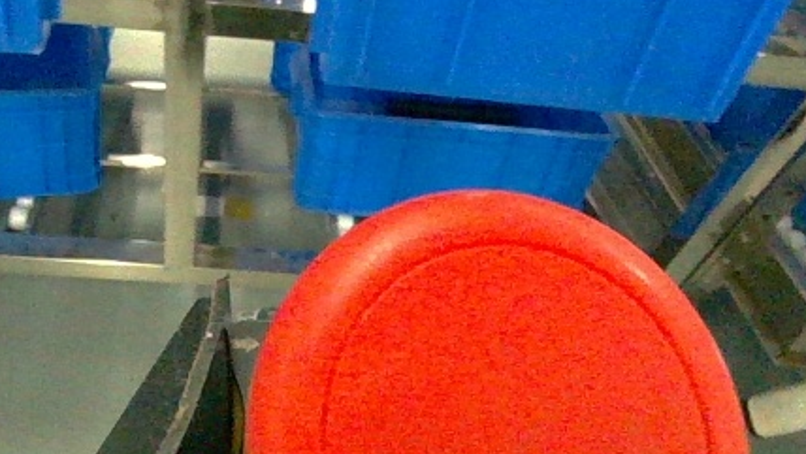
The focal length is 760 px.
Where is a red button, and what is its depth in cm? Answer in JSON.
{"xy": [499, 396], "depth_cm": 6.3}
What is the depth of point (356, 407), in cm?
6.4
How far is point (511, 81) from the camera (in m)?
0.56
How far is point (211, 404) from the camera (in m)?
0.08
